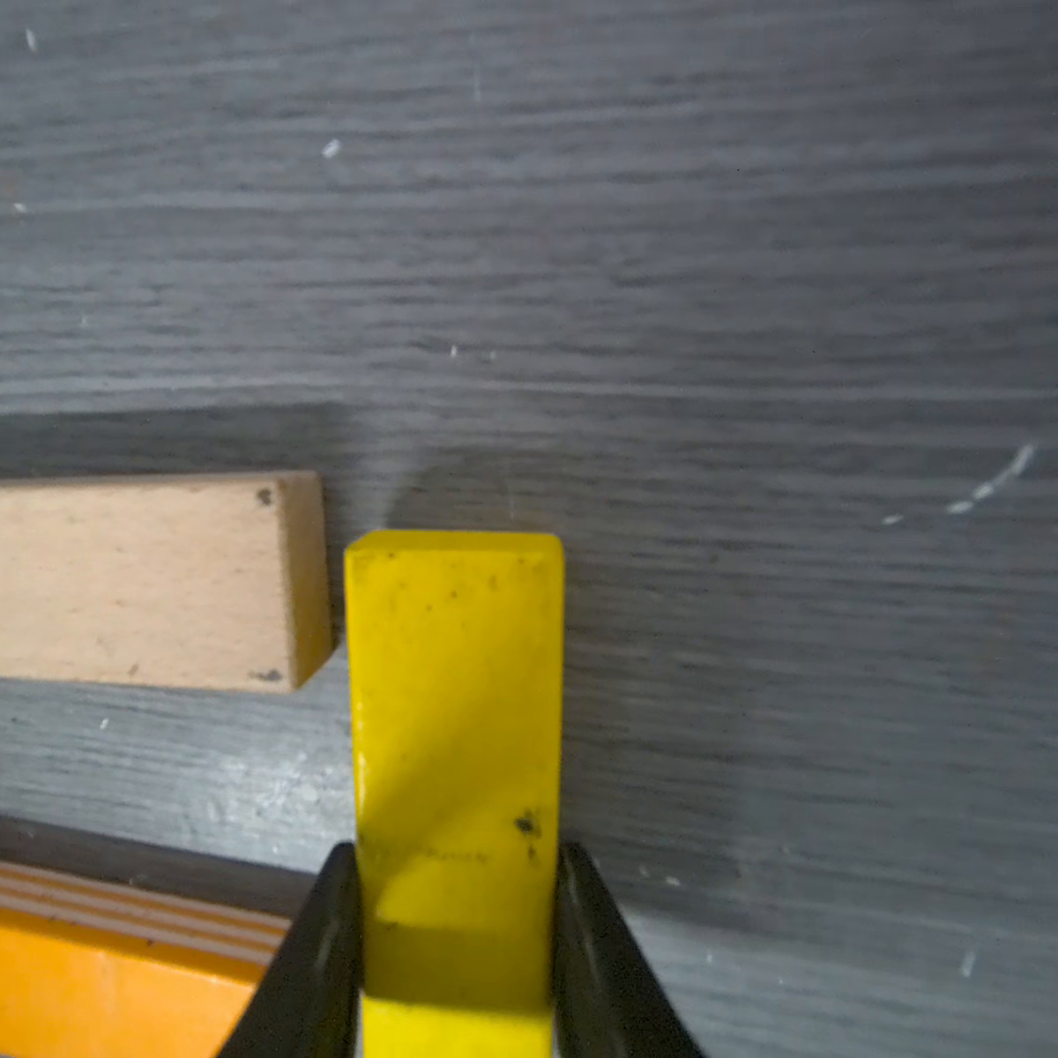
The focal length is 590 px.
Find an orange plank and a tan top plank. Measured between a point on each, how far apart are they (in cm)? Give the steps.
Orange plank: pixel (60, 951), depth ≈ 10.7 cm
Tan top plank: pixel (60, 583), depth ≈ 9.2 cm
Offset across the image ≈ 6.4 cm
Depth offset = 10.7 − 9.2 = 1.5 cm
Total distance = √(offset across the image² + depth offset²) = √(6.4² + 1.5²) = 6.6 cm
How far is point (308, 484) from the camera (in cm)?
9.0
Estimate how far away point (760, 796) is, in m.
0.090
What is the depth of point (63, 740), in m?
0.116
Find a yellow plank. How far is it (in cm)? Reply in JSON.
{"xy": [457, 713], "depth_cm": 7.9}
